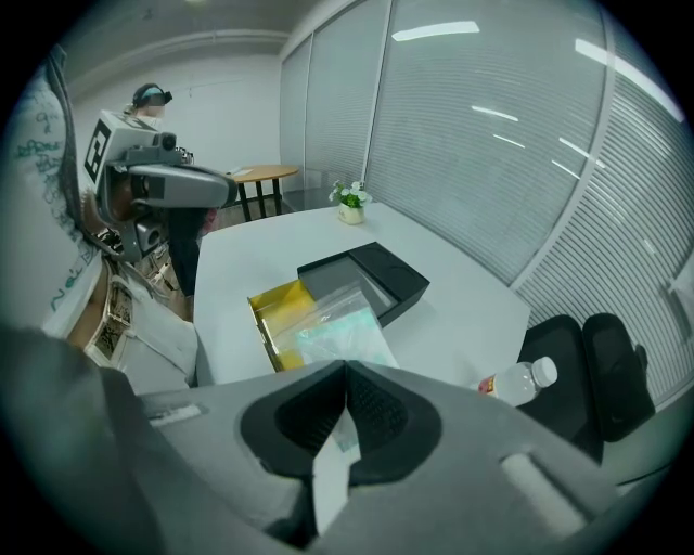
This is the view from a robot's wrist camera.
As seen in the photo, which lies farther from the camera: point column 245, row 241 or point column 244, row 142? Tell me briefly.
Probably point column 244, row 142.
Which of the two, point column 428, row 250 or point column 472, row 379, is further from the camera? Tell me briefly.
Probably point column 428, row 250.
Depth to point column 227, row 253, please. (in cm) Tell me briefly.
Maybe 49.9 cm.
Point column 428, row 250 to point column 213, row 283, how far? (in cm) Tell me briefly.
About 78.9 cm, straight-line.
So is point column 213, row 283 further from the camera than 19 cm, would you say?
yes
